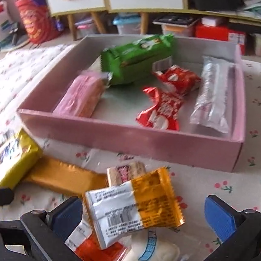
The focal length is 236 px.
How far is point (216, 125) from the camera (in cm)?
24.3
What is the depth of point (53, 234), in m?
0.073
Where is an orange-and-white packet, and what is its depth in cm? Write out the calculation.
Location: (134, 208)
Endpoints: (91, 221), (175, 194)
Size in the image = √((175 - 91)² + (221 - 194)²) = 88 px
True size ≈ 7.0 cm
Distance = focal length · true size / size in the image = 236 · 7.0 / 88 = 18.8 cm
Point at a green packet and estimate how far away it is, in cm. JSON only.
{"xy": [137, 59], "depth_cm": 29.2}
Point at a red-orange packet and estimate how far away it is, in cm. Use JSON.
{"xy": [99, 251], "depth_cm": 17.5}
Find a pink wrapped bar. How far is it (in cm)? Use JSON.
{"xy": [80, 97], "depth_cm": 27.3}
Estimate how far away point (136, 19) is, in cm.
105.4
